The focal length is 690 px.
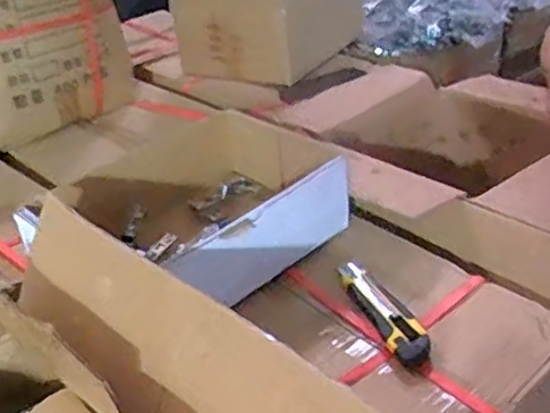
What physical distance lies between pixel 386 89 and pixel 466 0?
23.34 inches

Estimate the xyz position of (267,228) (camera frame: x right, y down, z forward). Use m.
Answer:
(-0.008, 0.022, 0.694)

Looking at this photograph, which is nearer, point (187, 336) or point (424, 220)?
point (187, 336)

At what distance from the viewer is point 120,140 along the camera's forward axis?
1.125 meters

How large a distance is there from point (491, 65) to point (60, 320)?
1.212 metres

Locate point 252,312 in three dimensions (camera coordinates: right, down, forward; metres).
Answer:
(-0.024, 0.112, 0.734)

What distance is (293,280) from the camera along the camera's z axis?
754mm

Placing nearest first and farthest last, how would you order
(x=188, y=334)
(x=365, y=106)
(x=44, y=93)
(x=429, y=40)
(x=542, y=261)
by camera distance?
1. (x=188, y=334)
2. (x=542, y=261)
3. (x=44, y=93)
4. (x=365, y=106)
5. (x=429, y=40)

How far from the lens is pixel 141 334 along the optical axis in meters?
0.577

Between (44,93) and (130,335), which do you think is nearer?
(130,335)

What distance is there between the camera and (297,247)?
74.7 centimetres

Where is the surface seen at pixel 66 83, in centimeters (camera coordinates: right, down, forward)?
(-34.3, -20.2, 113.6)

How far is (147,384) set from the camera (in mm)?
570

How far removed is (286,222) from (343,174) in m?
0.102

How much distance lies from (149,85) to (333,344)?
803 millimetres

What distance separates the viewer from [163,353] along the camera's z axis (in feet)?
1.836

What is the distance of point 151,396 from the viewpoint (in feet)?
1.858

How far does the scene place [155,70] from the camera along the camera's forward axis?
1360 mm

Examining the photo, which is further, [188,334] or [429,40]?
[429,40]

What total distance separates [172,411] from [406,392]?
0.210 m

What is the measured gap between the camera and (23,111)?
1.111m

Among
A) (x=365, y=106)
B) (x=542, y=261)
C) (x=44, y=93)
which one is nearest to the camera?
(x=542, y=261)

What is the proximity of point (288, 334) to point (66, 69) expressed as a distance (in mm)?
651
